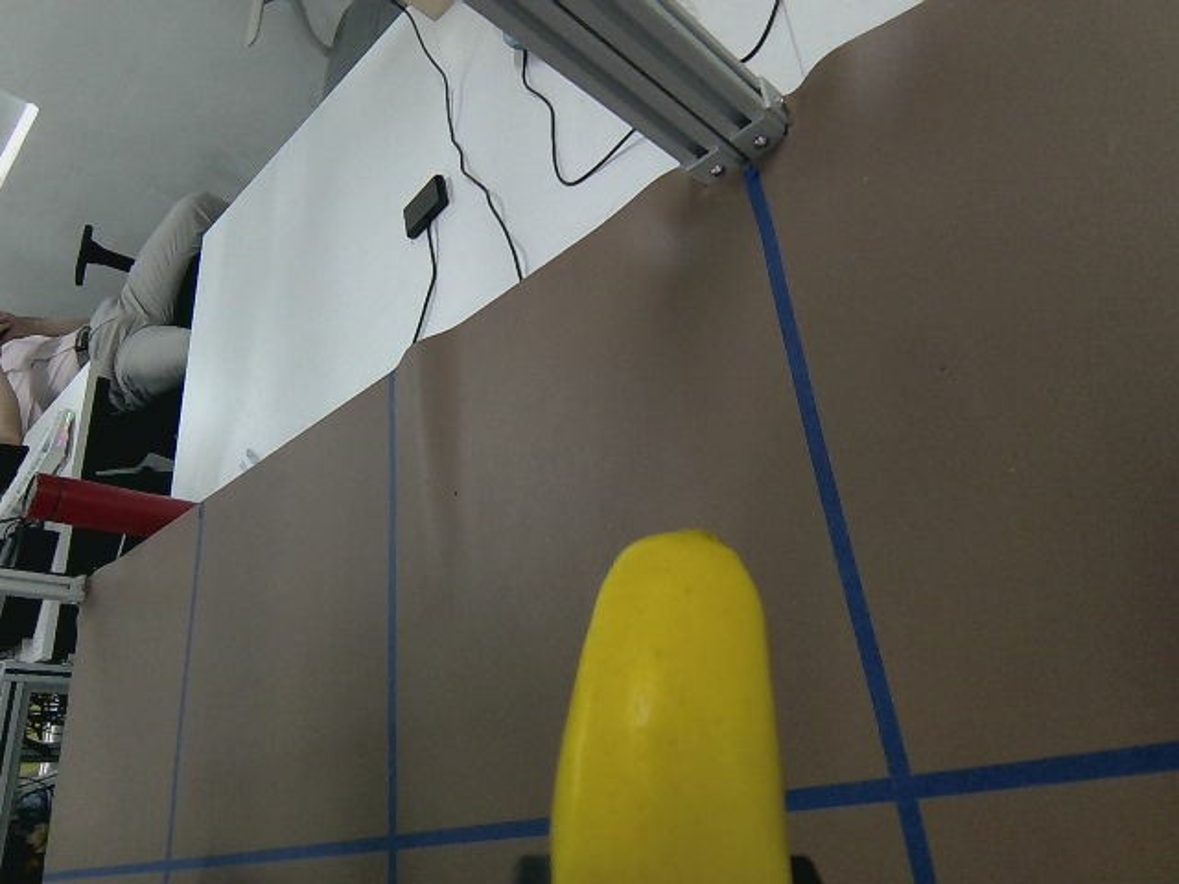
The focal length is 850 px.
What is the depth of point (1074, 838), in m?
0.334
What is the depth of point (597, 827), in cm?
13.5
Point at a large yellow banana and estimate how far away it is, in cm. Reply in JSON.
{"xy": [669, 774], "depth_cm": 13.6}
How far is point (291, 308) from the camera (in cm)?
125.5
